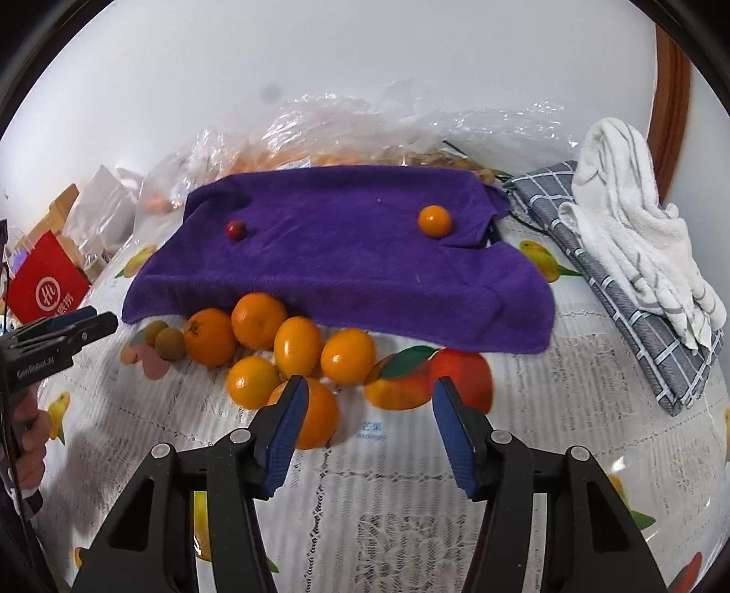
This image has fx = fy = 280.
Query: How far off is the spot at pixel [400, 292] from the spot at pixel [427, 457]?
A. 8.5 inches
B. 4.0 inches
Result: B. 4.0 inches
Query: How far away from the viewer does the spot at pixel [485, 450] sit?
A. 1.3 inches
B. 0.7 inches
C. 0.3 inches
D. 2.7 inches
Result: D. 2.7 inches
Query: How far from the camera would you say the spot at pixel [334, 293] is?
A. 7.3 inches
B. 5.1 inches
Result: A. 7.3 inches
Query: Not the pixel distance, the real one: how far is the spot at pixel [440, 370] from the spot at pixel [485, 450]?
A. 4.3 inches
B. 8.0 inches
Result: A. 4.3 inches
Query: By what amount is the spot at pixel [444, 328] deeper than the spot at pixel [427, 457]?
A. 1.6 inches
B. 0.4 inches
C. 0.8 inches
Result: A. 1.6 inches
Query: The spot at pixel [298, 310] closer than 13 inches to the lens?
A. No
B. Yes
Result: B. Yes
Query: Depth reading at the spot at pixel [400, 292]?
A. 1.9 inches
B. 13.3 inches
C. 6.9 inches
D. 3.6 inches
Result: C. 6.9 inches
